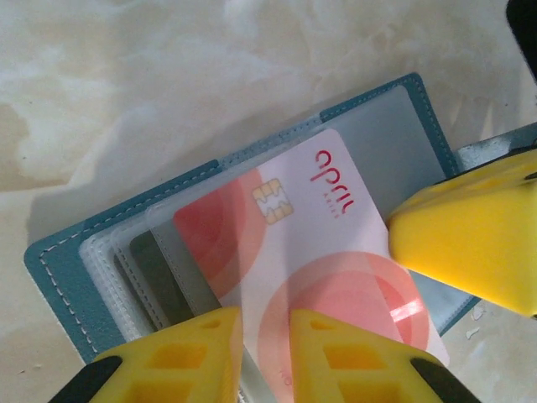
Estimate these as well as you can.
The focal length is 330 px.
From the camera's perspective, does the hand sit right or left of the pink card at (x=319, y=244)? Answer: left
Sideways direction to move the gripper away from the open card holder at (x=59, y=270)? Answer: right
